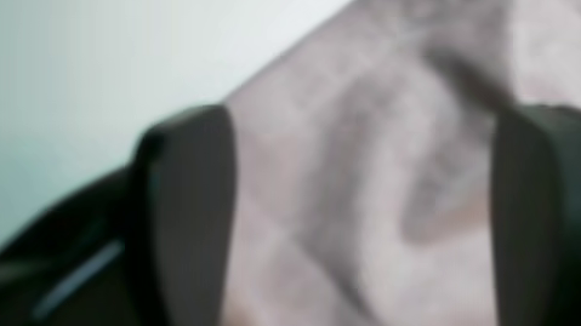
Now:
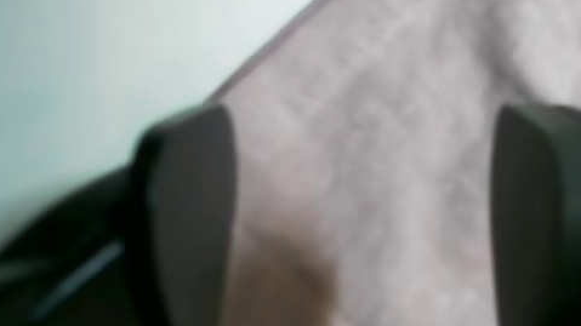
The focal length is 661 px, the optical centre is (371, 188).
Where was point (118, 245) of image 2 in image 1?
on the gripper
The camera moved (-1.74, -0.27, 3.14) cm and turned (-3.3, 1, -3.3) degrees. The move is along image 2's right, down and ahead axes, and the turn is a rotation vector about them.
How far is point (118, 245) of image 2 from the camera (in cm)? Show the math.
Same point in image 1: it moves with the camera, so can't triangulate
Depth: about 7.8 cm
